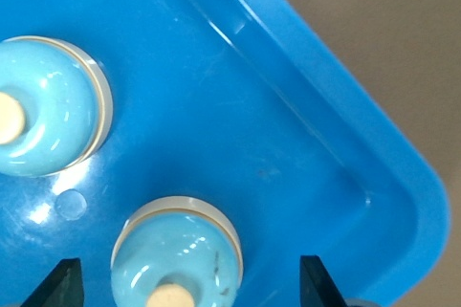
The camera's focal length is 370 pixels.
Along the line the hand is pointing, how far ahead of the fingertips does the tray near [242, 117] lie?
Roughly 25 mm.
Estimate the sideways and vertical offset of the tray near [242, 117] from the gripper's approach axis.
Right 24 mm, up 63 mm.
